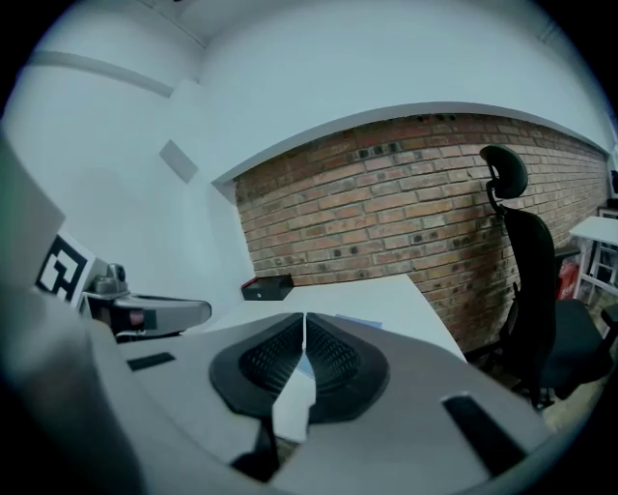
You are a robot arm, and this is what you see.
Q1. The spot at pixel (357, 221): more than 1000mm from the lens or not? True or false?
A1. False

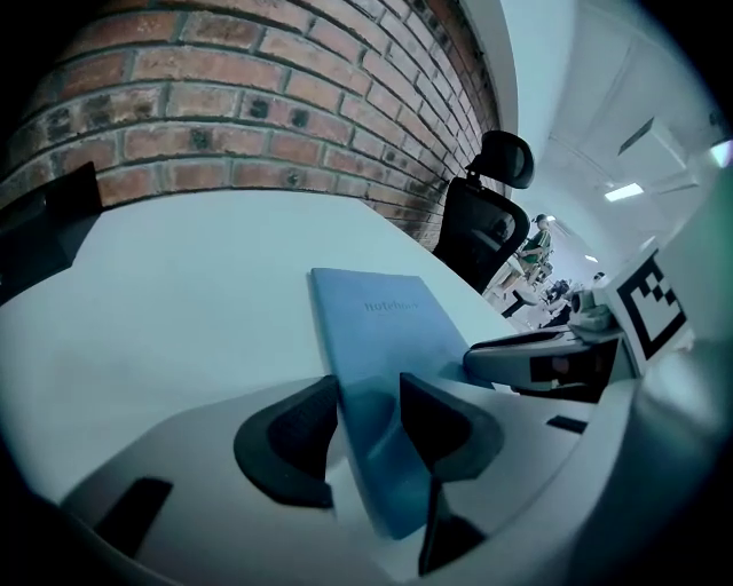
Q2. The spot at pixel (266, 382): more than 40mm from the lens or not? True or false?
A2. True

